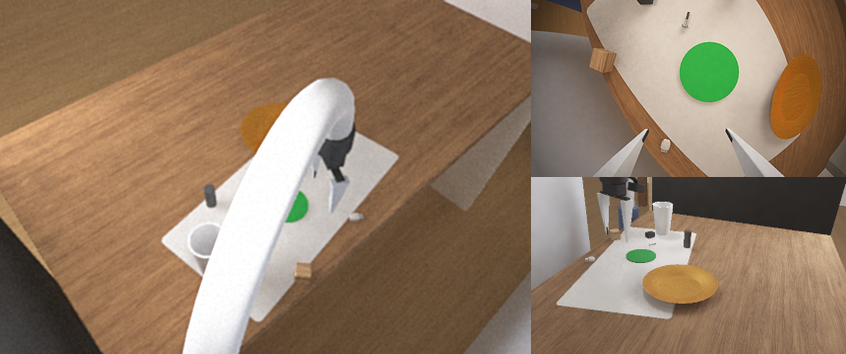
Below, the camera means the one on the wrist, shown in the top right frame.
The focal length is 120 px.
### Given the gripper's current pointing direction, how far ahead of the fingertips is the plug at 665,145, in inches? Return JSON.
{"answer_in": 2.1}

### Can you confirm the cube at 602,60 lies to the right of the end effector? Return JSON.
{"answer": false}

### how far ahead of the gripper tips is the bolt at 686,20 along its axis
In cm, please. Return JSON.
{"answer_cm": 5.4}

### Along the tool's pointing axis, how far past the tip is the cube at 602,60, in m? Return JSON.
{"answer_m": 0.029}

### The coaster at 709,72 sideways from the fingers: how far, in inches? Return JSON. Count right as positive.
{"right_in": 1.3}

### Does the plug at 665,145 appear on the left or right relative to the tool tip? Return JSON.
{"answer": "left"}

